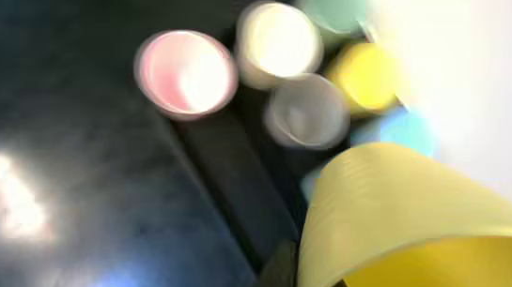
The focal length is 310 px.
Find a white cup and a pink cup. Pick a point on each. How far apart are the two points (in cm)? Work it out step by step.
White cup: pixel (279, 40), depth ≈ 31.4 cm
Pink cup: pixel (185, 73), depth ≈ 28.8 cm
Difference across the image ≈ 9.8 cm
Depth difference = 31.4 − 28.8 = 2.6 cm
Straight-line distance = √(difference across the image² + depth difference²) = √(9.8² + 2.6²) = 10.1 cm
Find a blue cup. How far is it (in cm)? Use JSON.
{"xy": [403, 129], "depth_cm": 34.8}
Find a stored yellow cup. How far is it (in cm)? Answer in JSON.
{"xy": [365, 73], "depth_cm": 33.9}
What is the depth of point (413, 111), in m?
0.365
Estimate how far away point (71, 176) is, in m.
0.299
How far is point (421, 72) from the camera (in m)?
0.345
